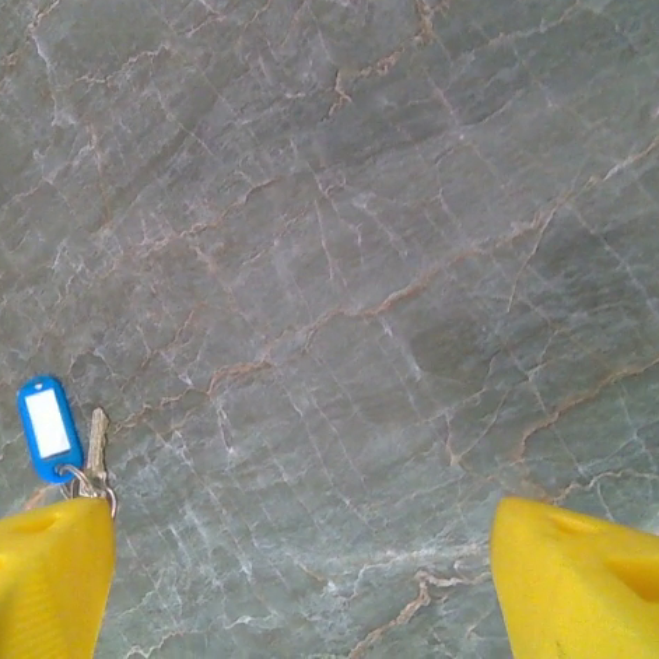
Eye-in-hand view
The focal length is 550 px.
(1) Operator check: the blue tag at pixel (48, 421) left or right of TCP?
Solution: Looks like left.
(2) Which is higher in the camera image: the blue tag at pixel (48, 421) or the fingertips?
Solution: The blue tag at pixel (48, 421) is higher in the camera image.
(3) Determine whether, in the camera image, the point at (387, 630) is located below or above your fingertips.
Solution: The point at (387, 630) appears below the fingertips in the camera image.
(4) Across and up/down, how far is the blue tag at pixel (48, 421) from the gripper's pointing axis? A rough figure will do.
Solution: You'd move 11 centimeters left and 7 centimeters down.
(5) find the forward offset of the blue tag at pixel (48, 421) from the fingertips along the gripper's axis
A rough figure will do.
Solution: Around 13 centimeters forward.
